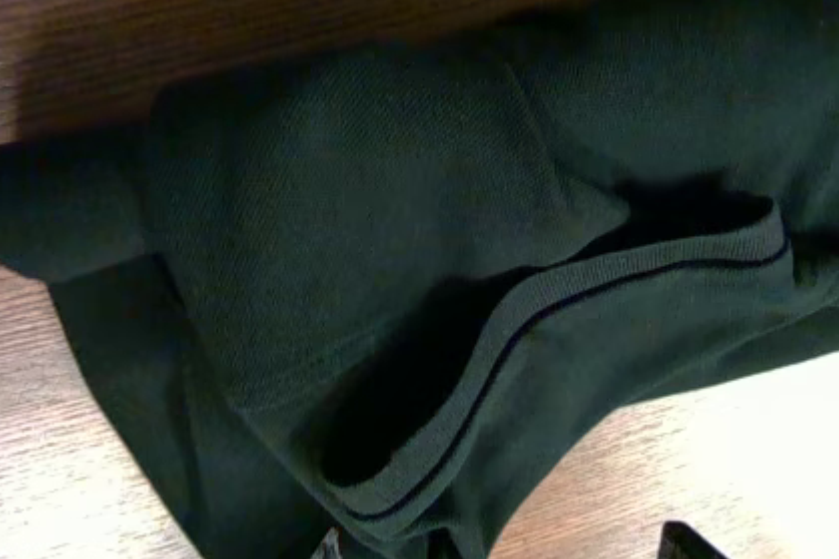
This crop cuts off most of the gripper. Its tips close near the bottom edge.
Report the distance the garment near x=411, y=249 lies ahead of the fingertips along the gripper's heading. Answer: 7 cm.
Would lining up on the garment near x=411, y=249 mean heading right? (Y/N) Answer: N.
